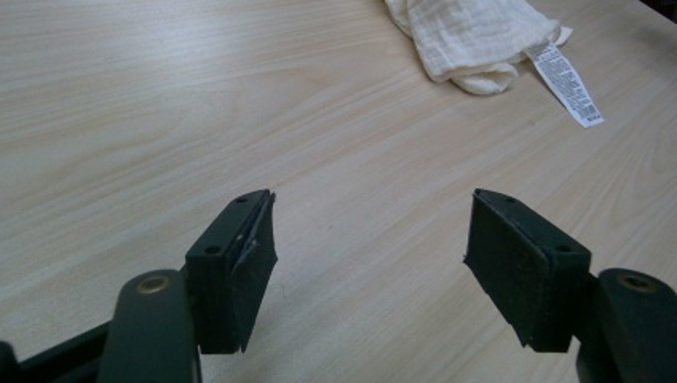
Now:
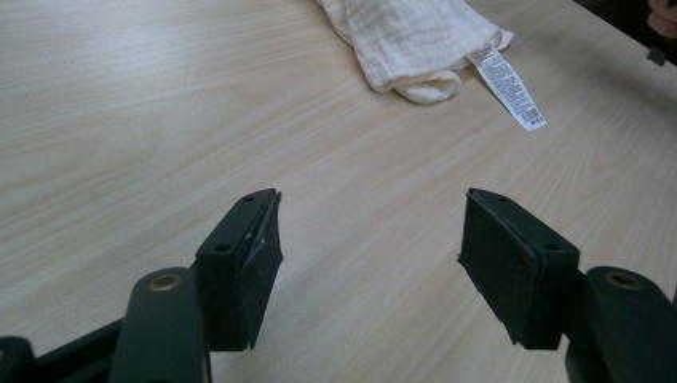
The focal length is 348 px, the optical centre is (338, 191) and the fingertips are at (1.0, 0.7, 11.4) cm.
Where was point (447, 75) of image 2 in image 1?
[505, 68]
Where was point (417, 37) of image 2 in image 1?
[478, 28]
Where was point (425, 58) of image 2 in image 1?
[485, 49]
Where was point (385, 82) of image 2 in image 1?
[444, 71]
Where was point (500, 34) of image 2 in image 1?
[559, 29]
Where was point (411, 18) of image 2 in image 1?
[473, 9]
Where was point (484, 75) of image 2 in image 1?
[540, 70]
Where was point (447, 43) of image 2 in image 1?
[507, 36]
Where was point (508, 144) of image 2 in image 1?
[563, 139]
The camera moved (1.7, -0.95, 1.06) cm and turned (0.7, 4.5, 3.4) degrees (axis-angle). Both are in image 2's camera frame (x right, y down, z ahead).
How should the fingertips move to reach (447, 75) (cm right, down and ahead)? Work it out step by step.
Same point in image 1: (505, 68)
Lens distortion: small
Without the rotation = (505, 68) rotated by (-0.7, -4.5, -3.4) degrees = (465, 68)
Shift in x = 465 − 447 = 18 px
Pixels from centre = 465 − 338 = 127 px
Depth = (focal length × move right − pixels from centre × move ahead) / shift = (348 × 1.7 − 127 × 1.06) / 18 = (591.6 − 134.62) / 18 = 456.98 / 18 = 25.4 cm
Right of the camera = (x − centre x) × depth / focal length = (447 − 338) × 25.4 / 348 = 8.0 cm
Down from the camera = (y − centre y) × depth / focal length = (75 − 191) × 25.4 / 348 = -8.5 cm
From the fingertips = (right, down, depth) − fingertips = (8.0, -8.5, 25.4) − (1.0, 0.7, 11.4) = (7.0, -9.2, 14.0) cm
Between the fingers? no
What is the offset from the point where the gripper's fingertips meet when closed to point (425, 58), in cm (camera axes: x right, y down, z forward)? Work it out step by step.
Same point in image 1: (485, 49)
Lens distortion: small
Without the rotation = (485, 49) rotated by (-0.7, -4.5, -3.4) degrees = (445, 50)
Shift in x = 445 − 425 = 20 px
Pixels from centre = 445 − 338 = 107 px
Depth = (focal length × move right − pixels from centre × move ahead) / shift = (348 × 1.7 − 107 × 1.06) / 20 = (591.6 − 113.42) / 20 = 478.18 / 20 = 23.9 cm
Right of the camera = (x − centre x) × depth / focal length = (425 − 338) × 23.9 / 348 = 6.0 cm
Down from the camera = (y − centre y) × depth / focal length = (58 − 191) × 23.9 / 348 = -9.1 cm
From the fingertips = (right, down, depth) − fingertips = (6.0, -9.1, 23.9) − (1.0, 0.7, 11.4) = (5.0, -9.8, 12.5) cm
Between the fingers? no
